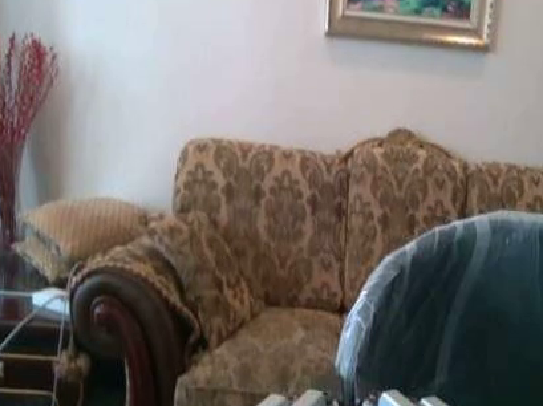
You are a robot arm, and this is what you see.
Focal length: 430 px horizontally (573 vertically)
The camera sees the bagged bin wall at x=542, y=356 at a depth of twenty-five centimetres.
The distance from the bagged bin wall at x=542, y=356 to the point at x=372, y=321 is twelve centimetres.
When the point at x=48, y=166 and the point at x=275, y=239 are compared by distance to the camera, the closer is the point at x=275, y=239.
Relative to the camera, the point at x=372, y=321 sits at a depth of twenty-two centimetres.
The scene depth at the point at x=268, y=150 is one hundred ninety-two centimetres.
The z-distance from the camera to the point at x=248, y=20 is two hundred sixteen centimetres.
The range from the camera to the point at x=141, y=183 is two hundred twenty-four centimetres.
